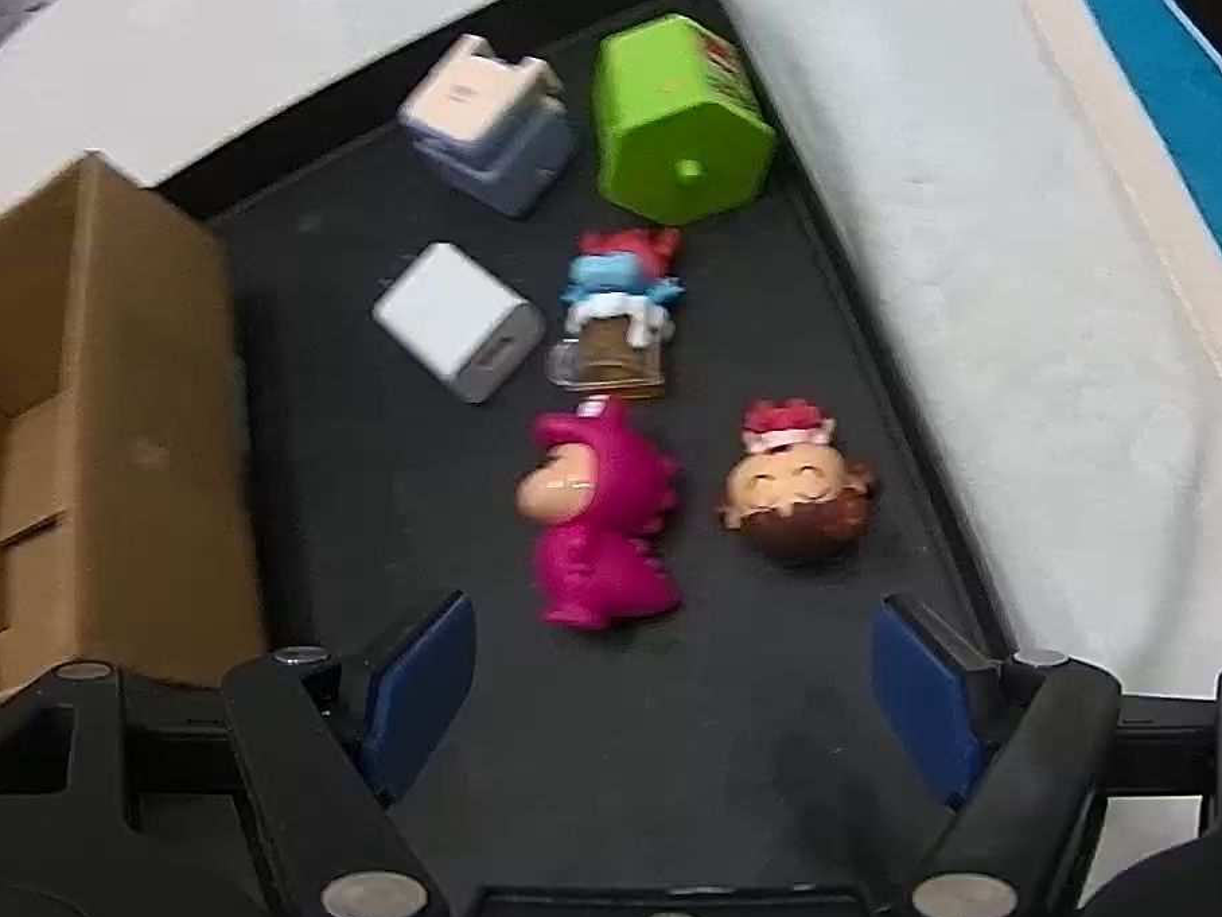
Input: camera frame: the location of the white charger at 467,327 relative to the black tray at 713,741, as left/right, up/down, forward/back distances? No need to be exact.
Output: 79 mm left, 118 mm up, 61 mm forward
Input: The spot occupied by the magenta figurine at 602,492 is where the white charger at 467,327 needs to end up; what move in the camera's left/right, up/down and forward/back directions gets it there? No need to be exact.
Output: 48 mm right, 48 mm down, 51 mm back
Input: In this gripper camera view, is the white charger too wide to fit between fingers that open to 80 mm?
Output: No
